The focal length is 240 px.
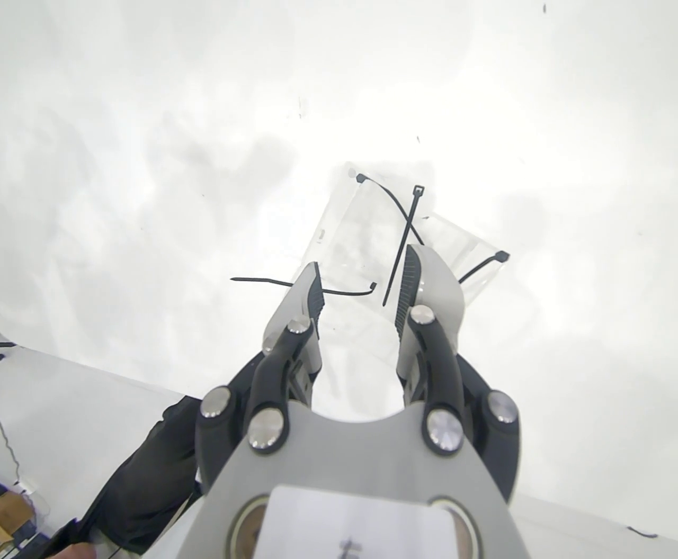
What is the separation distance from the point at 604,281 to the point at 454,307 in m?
0.12

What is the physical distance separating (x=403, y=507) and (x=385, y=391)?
0.17 meters

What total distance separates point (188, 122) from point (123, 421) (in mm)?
2500

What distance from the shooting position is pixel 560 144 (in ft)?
0.42

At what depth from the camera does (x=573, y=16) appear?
0.367 ft

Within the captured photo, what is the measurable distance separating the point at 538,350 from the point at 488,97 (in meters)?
0.16

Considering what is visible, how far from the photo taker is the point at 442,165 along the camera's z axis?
0.472 ft

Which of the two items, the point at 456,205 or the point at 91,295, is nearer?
the point at 456,205

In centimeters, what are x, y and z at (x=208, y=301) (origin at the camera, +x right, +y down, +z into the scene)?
(-14.1, 3.8, 21.9)

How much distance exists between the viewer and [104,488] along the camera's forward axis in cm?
69.0

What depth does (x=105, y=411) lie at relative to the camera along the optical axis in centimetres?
169.3

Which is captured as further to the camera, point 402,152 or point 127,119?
point 127,119

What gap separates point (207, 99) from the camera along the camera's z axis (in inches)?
6.46

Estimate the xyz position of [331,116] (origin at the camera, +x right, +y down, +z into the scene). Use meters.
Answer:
(-0.018, -0.092, 0.150)

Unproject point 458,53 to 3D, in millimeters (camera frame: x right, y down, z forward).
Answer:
(53, -112, 126)

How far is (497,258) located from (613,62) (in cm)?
10.8

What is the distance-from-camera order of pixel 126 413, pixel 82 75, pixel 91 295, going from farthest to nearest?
pixel 126 413, pixel 91 295, pixel 82 75

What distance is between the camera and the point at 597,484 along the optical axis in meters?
0.18

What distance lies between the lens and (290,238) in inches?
7.14

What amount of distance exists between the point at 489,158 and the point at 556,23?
6.4 cm

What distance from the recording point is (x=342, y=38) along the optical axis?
0.447 feet

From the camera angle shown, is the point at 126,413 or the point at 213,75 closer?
the point at 213,75

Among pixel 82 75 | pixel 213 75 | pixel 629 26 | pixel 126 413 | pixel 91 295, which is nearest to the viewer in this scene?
pixel 629 26
